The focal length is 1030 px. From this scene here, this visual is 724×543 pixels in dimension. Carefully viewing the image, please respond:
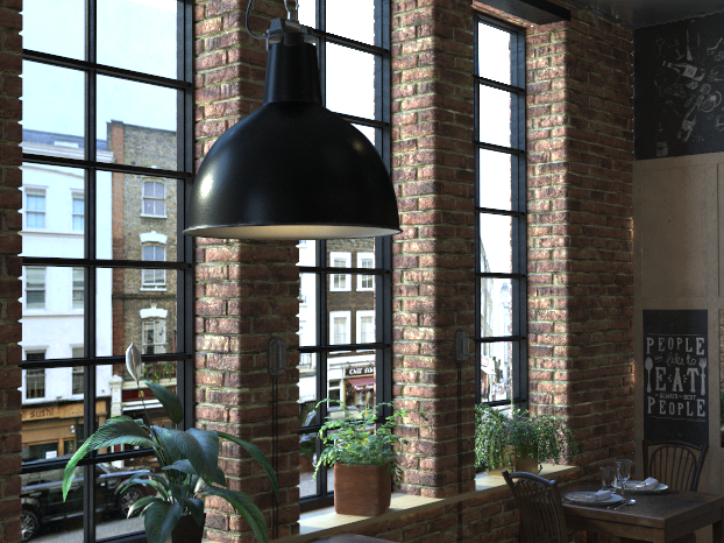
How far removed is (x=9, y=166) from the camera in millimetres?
2975

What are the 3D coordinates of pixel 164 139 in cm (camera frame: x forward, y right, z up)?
(380, -74, 49)

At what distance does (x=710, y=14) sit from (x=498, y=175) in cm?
157

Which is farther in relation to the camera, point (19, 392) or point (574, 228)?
point (574, 228)

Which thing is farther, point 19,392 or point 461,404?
point 461,404

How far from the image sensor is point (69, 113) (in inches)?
137

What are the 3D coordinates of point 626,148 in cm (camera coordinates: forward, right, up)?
(615, 155, 72)

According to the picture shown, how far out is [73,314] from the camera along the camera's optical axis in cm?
346

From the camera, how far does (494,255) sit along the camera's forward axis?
555 centimetres

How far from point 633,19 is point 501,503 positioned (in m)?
2.93

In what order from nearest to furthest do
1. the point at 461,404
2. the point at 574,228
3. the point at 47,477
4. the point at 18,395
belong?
the point at 18,395
the point at 47,477
the point at 461,404
the point at 574,228

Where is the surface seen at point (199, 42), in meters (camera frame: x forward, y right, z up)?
(3.85, -0.62, 0.86)

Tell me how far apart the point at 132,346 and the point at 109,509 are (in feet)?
2.06

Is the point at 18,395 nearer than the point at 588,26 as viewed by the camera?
Yes

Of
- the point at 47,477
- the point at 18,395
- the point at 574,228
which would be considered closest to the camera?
the point at 18,395

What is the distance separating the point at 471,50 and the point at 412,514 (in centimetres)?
215

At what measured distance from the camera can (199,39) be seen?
387 cm

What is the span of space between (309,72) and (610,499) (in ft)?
11.0

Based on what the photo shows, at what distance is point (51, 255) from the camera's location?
3.40 meters

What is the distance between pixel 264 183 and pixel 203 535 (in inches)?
78.2

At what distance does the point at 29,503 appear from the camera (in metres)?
3.31

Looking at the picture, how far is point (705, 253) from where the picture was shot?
5923 millimetres

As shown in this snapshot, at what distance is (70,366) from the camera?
345cm
